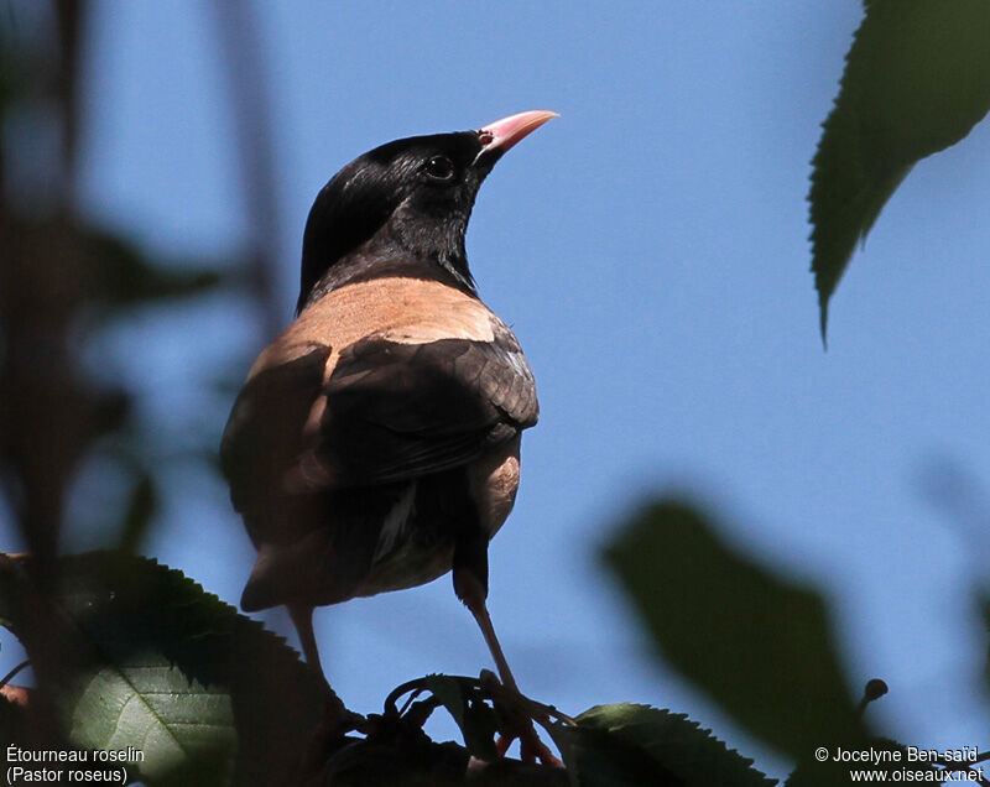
What is the depth value of the bird?
[A] 710mm
[B] 477mm
[C] 1056mm
[D] 1571mm
=> [B] 477mm
If I'm looking through this camera, how far away is the surface at (62,208)?
[A] 125mm
[B] 224mm
=> [B] 224mm
What's the depth of the surface at (131,646) in this frame?
[A] 231mm
[B] 102mm
[C] 153mm
[D] 348mm
=> [D] 348mm
Guess how far the surface at (58,347) is from the lens.
[A] 953mm
[B] 222mm
[C] 460mm
=> [B] 222mm
Let me know the depth of the surface at (50,236).
[A] 462mm
[B] 226mm
[C] 944mm
=> [B] 226mm
